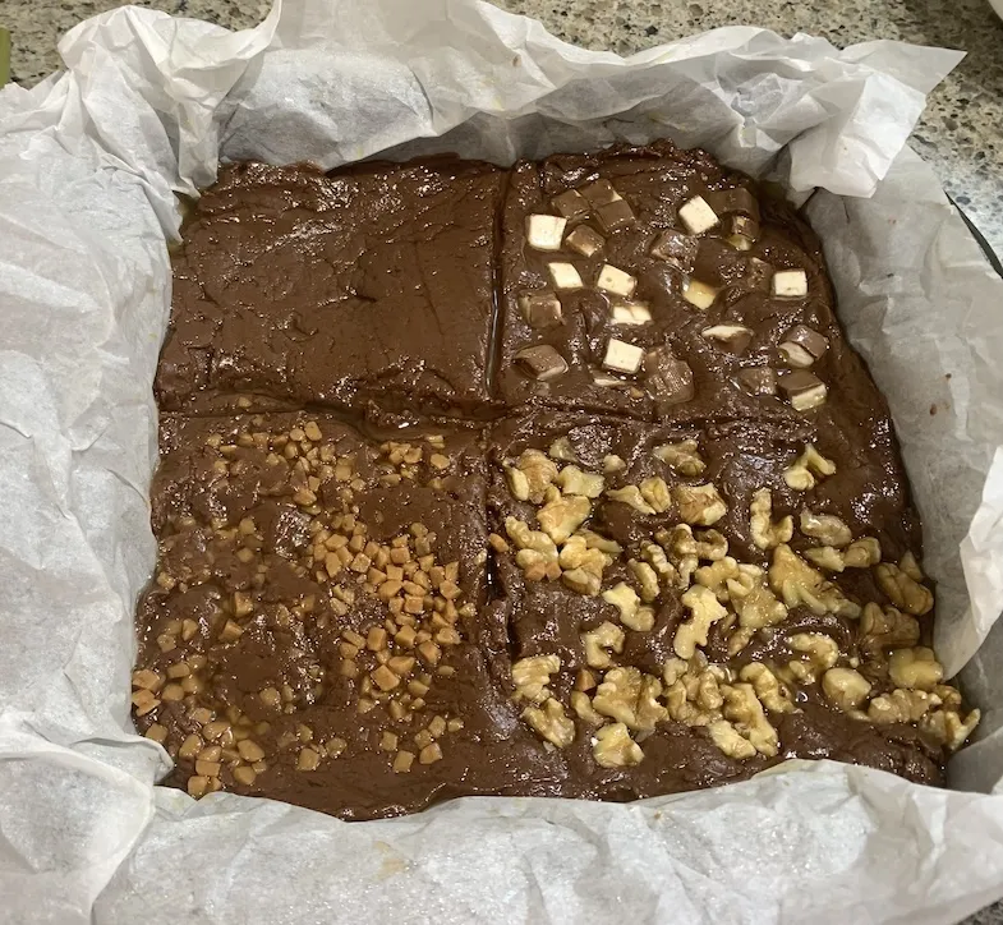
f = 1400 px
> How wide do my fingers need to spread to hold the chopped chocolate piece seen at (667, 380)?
Approx. 0.5 inches
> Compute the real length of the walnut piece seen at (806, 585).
Approx. 1.1 inches
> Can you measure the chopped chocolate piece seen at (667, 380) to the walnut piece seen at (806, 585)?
Approx. 2.8 inches
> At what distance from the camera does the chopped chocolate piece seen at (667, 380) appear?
Approx. 15.9 inches
